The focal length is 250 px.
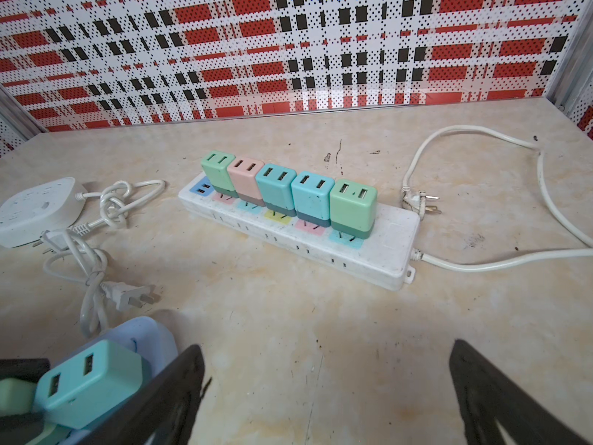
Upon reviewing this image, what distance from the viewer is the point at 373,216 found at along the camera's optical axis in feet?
0.753

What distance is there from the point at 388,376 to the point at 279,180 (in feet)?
0.625

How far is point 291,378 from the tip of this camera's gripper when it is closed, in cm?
13.2

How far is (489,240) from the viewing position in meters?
0.246

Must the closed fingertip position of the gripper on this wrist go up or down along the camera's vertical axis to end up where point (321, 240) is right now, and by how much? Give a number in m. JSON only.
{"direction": "up", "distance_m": 0.032}

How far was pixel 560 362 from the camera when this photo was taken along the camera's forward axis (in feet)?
0.559

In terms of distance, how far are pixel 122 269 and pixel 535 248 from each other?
0.463 metres

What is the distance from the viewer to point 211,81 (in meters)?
0.571

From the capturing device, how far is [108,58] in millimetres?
572

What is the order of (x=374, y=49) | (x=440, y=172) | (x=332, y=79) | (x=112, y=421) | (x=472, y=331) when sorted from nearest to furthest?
1. (x=112, y=421)
2. (x=472, y=331)
3. (x=440, y=172)
4. (x=374, y=49)
5. (x=332, y=79)

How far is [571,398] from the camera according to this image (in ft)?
0.516

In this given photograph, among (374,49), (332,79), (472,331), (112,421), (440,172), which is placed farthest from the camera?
(332,79)

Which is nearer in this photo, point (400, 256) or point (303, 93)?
point (400, 256)

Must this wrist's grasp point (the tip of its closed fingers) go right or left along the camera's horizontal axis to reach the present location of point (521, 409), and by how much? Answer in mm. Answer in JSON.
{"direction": "right", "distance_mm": 49}

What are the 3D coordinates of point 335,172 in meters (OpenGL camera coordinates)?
(0.061, 0.070, -0.368)

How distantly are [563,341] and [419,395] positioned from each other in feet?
0.409

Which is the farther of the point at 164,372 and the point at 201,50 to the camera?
the point at 201,50

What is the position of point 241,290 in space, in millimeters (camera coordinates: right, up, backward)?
(-57, -66, -271)

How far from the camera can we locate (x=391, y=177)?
1.111ft

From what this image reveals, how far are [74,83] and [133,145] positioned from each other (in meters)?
0.242

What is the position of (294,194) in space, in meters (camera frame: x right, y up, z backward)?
(0.000, 0.027, -0.251)

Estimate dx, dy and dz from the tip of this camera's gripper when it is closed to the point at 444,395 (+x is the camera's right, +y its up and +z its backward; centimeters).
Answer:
(9.9, -7.1, -8.1)

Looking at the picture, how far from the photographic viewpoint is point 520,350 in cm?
18.1

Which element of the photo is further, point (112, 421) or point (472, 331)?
point (472, 331)

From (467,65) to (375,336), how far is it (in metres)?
0.507

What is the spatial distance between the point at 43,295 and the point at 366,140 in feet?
1.539

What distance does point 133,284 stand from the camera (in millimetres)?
307
